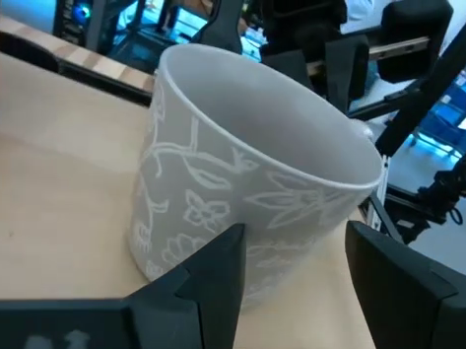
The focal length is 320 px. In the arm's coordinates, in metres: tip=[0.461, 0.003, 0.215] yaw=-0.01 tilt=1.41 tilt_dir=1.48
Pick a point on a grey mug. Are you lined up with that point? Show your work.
Grey mug: pixel (252, 187)
Going straight down, the gripper lands at: (294, 236)
Error right in the picture ≈ -0.021 m
Error up in the picture ≈ 0.002 m
Picture right, in the arm's axes = (cos(yaw), sin(yaw)) = (cos(-0.01), sin(-0.01)) = (1.000, -0.010)
Picture up, in the arm's axes = (-sin(yaw), cos(yaw)) = (0.010, 1.000)
Move = error right · picture right + error up · picture up = -0.021 · (1.000, -0.010) + 0.002 · (0.010, 1.000) = (-0.021, 0.002) m
New position = tip + move = (0.461, 0.003) + (-0.021, 0.002) = (0.440, 0.005) m
Length of the move = √((-0.021)² + 0.002²) = 0.021 m
Lined up (within 0.02 m)? 0.021 ≥ 0.02, so no
